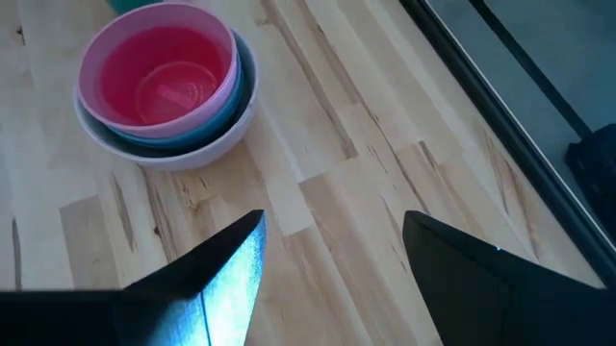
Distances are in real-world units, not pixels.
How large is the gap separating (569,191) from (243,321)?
1.518 ft

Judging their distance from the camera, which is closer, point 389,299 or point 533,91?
point 389,299

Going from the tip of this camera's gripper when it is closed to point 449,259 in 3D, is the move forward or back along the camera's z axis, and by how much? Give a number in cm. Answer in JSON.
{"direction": "back", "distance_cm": 3.1}

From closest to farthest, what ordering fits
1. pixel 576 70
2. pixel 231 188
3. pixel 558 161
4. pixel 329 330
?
pixel 329 330 → pixel 231 188 → pixel 558 161 → pixel 576 70

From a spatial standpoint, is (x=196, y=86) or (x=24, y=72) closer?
(x=196, y=86)

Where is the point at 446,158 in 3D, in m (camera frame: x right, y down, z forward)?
(0.182, -0.021, 0.411)

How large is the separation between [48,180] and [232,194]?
224 millimetres

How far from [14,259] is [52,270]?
4.4 centimetres

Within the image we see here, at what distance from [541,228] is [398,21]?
358 millimetres

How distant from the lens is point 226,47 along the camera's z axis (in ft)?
1.054

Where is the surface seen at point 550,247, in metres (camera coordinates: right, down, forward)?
(0.295, 0.090, 0.376)

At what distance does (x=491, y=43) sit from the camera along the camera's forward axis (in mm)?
1621

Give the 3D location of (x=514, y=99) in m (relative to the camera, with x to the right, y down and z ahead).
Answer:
(1.003, -0.363, 1.503)

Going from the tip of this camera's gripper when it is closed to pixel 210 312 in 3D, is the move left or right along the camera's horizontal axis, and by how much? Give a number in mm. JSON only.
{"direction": "left", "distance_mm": 29}

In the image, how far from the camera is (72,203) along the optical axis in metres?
0.367

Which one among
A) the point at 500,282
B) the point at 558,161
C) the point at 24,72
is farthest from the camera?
the point at 558,161

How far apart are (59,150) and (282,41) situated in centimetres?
33.1

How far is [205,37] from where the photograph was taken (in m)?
0.337

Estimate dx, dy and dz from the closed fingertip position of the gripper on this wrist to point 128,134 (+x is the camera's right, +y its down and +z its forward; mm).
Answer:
(-174, -55, 173)

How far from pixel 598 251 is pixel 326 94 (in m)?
0.385

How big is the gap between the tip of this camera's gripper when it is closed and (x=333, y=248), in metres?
0.263

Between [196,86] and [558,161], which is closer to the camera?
[196,86]

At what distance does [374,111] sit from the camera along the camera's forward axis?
0.429 metres

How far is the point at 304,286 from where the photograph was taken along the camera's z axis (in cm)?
34.6

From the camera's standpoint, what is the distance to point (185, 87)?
1.162ft

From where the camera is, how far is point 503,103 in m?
0.426

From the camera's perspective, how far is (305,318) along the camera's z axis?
335 mm
